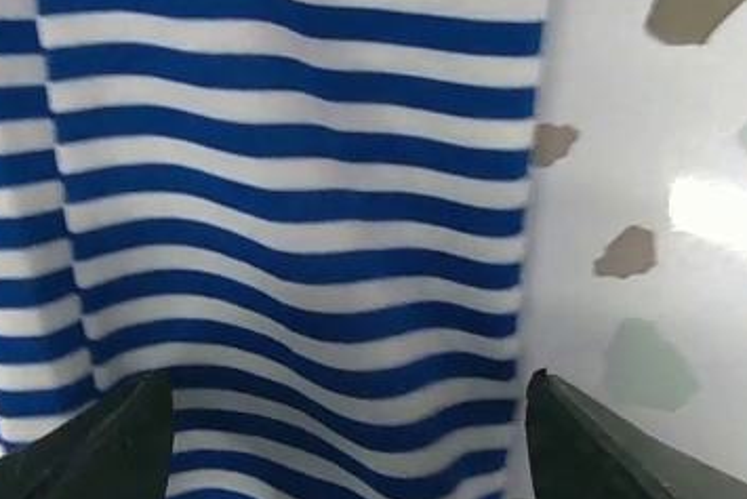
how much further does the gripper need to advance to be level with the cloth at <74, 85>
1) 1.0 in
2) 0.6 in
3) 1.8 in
1) 1.0 in
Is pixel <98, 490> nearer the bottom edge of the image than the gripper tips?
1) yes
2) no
1) yes
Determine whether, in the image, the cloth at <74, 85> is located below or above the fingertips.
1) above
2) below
1) above
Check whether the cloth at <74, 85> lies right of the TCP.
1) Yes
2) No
2) No
